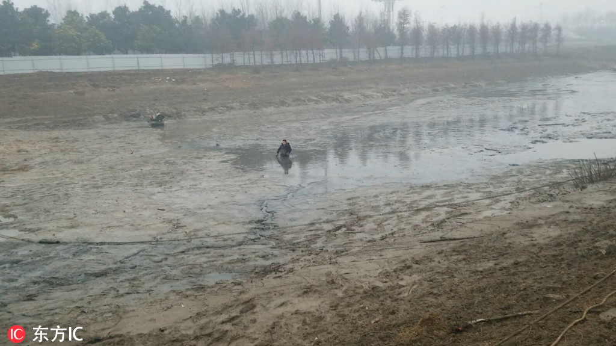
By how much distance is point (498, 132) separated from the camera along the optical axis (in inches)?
927

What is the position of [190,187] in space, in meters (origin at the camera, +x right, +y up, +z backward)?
(-3.31, -0.41, -14.90)

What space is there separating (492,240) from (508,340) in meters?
3.87

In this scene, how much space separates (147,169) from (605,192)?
13.2 m

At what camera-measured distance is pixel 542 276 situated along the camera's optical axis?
7.43 meters

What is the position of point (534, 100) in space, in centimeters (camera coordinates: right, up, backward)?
(1547, 497, -3616)

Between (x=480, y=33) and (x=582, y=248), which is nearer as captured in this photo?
(x=582, y=248)

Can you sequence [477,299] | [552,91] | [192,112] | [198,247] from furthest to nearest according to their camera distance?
[552,91]
[192,112]
[198,247]
[477,299]

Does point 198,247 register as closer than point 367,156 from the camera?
Yes

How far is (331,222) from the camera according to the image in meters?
11.3

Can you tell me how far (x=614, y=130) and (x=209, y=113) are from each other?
21439 mm

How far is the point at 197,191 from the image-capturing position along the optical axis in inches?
567

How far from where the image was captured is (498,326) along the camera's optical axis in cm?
604

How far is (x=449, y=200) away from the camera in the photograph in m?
12.7

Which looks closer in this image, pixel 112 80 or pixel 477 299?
pixel 477 299

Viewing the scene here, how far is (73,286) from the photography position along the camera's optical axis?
327 inches

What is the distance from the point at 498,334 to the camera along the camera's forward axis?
5.80m

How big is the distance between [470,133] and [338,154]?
7354 mm

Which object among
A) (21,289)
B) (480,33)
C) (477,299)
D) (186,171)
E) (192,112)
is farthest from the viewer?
(480,33)

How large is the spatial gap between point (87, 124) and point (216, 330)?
23921 mm

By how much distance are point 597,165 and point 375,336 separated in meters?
10.6

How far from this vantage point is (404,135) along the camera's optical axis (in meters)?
23.7

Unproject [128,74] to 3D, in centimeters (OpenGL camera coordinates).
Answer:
(-1313, 717, -3869)
